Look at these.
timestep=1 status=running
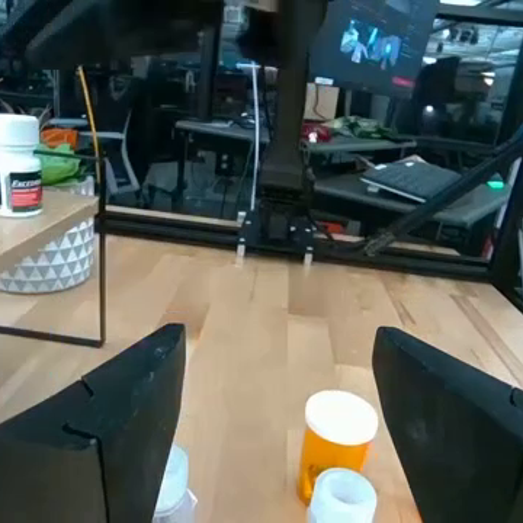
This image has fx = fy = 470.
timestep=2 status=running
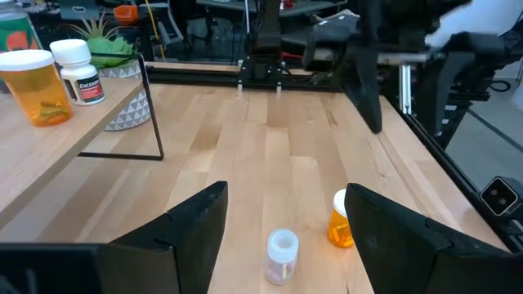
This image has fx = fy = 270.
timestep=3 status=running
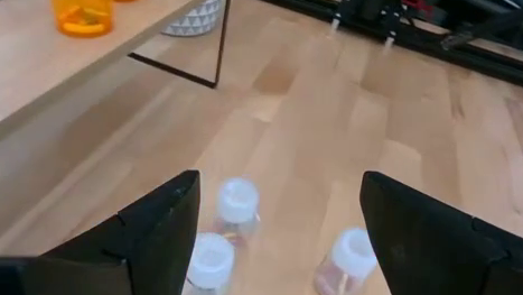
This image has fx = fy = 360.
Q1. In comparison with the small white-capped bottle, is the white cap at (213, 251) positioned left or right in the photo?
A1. Left.

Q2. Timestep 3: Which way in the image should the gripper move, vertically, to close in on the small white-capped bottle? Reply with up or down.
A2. Down.

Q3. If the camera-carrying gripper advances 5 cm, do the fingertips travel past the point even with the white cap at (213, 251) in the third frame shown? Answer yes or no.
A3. No.

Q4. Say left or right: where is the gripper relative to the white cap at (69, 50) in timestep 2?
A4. Right.

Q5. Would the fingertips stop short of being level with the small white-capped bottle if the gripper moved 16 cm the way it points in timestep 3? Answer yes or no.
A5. No.

